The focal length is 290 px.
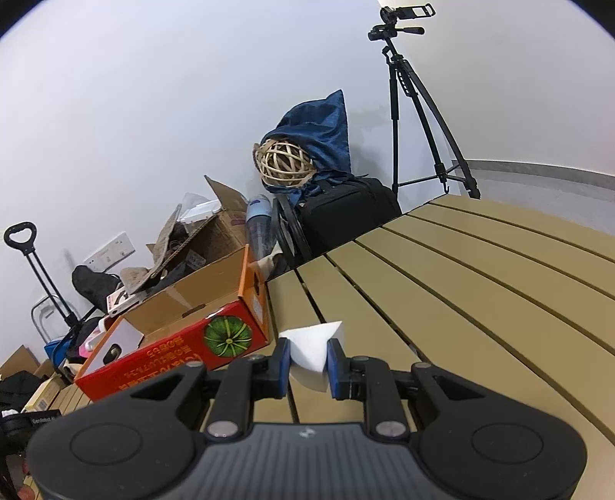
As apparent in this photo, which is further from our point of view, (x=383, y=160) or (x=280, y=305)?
(x=383, y=160)

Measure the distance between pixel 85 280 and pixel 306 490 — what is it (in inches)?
48.72

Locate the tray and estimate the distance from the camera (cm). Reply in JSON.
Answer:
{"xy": [173, 353], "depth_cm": 32.2}

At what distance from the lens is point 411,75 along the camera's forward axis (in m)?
0.69

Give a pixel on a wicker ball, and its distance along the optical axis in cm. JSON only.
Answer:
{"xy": [284, 164], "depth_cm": 86.9}

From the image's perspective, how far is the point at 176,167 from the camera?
942mm

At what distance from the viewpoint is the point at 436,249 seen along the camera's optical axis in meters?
0.37

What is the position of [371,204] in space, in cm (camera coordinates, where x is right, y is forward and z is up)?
(16.4, 72.0, 19.0)

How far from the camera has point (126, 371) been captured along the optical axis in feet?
1.05

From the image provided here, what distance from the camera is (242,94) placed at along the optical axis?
0.90m

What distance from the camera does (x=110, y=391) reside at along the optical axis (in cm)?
33.2

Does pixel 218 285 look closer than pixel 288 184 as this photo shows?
Yes

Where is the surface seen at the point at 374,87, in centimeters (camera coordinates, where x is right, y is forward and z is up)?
(27.7, 98.5, 80.1)

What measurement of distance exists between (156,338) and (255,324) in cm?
32.4

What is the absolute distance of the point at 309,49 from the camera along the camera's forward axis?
87.9 centimetres

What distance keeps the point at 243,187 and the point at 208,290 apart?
0.61 m

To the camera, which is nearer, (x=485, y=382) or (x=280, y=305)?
(x=485, y=382)

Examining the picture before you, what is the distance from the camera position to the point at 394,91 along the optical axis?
772mm

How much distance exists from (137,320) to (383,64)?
129.8 cm
